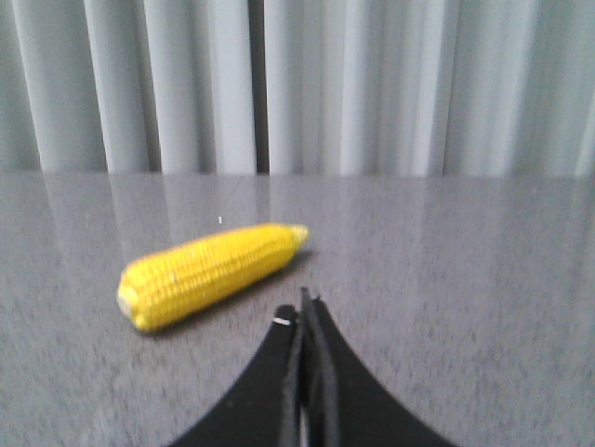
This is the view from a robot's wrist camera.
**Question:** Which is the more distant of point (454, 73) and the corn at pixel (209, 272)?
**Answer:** point (454, 73)

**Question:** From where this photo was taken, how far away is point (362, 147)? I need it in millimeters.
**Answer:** approximately 702 millimeters

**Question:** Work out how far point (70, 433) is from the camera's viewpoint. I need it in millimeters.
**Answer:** approximately 245 millimeters

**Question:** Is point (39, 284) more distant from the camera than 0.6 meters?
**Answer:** nope

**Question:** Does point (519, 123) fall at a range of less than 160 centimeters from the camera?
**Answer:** yep

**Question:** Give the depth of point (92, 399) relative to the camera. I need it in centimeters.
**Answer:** approximately 26.8 centimeters

